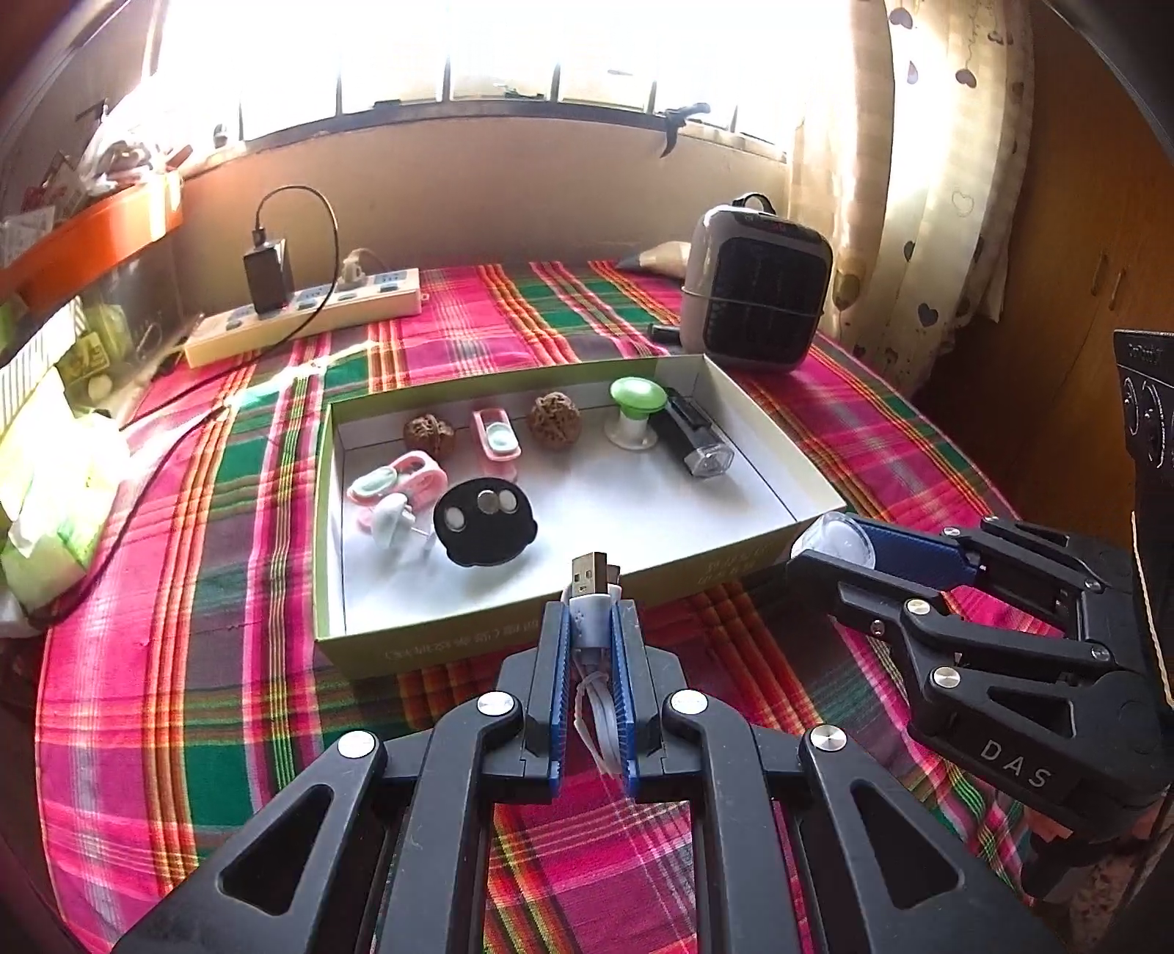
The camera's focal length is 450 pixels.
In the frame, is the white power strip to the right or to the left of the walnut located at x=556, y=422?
left

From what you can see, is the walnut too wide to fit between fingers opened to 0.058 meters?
no

